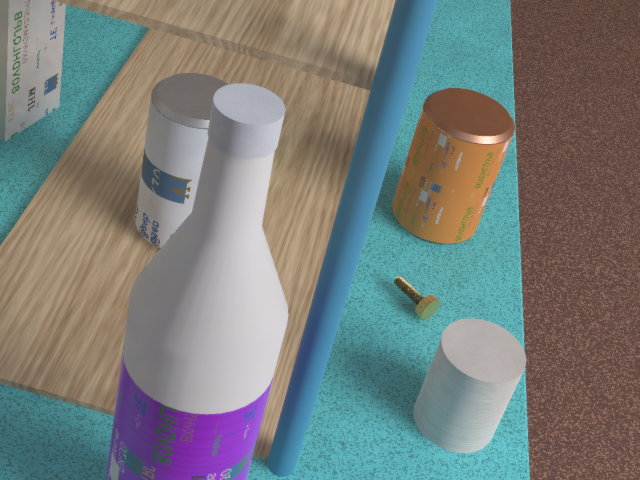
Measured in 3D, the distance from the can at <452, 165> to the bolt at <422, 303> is 0.112 meters.
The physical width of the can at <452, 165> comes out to 0.072 meters.
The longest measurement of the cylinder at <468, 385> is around 0.089 meters.
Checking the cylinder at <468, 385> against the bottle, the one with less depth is the bottle.
